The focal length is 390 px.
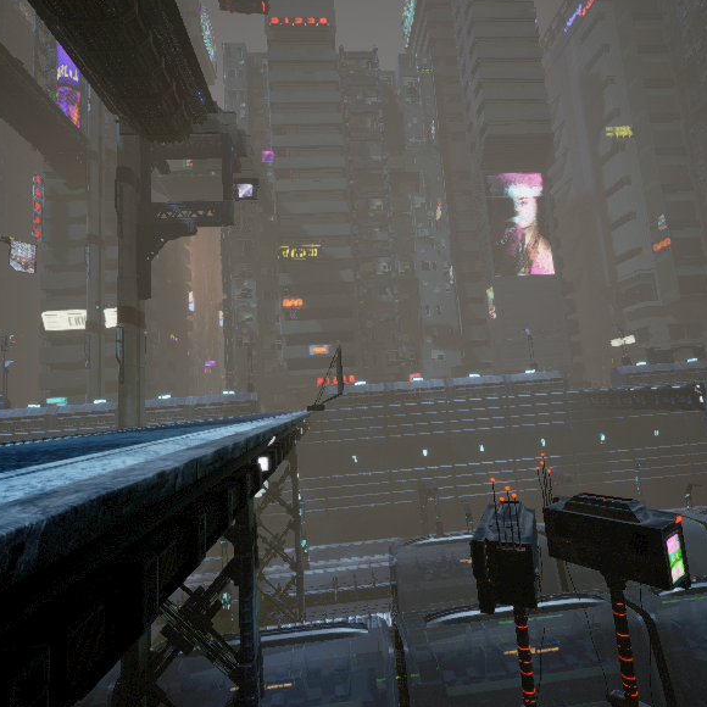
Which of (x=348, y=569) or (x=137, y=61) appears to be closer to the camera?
(x=137, y=61)

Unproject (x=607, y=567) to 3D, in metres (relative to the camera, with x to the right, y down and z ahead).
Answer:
(5.84, 4.91, 8.81)

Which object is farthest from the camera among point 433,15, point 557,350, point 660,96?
point 660,96

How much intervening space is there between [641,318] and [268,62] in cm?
6899

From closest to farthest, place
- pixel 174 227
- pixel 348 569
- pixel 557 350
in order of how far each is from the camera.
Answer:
1. pixel 174 227
2. pixel 348 569
3. pixel 557 350

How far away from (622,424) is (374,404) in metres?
24.4

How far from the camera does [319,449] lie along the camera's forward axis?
117 feet

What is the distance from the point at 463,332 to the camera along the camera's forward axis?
173 ft

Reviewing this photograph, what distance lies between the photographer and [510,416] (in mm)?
37413

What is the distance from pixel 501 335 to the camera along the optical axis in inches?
1962

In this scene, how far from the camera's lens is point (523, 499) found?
36.5 metres

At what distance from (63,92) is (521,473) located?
69556 millimetres

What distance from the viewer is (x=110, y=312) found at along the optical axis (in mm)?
46799

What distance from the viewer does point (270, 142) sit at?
174ft

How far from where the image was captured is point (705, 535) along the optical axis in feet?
64.7

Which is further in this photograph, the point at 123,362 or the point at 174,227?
the point at 174,227

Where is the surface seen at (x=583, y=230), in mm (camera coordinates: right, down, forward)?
(43872, -23331, 74103)

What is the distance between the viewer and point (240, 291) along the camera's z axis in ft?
159

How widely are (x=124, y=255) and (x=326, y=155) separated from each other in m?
34.1

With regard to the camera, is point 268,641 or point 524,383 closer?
point 268,641

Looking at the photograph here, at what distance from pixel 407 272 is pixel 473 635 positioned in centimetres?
4152

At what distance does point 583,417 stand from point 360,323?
1023 inches

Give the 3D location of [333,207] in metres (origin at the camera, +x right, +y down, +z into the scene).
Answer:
(-2.47, -18.21, 49.09)
